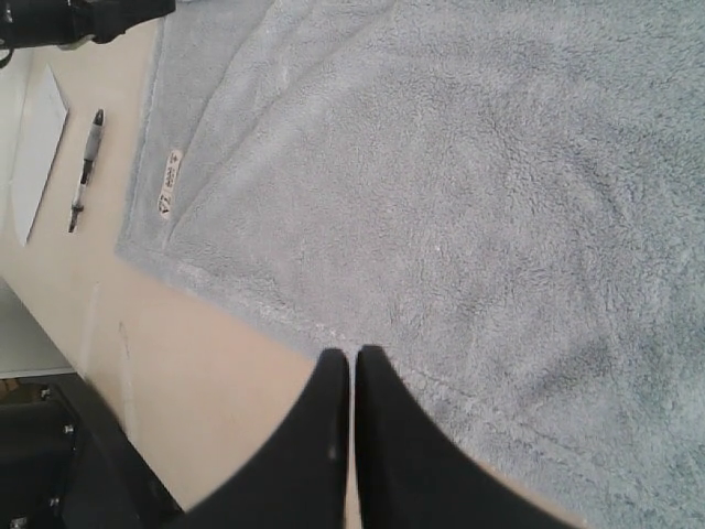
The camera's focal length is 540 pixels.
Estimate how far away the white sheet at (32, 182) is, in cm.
69.4
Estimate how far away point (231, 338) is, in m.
0.352
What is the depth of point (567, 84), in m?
0.224
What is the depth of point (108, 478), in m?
0.404
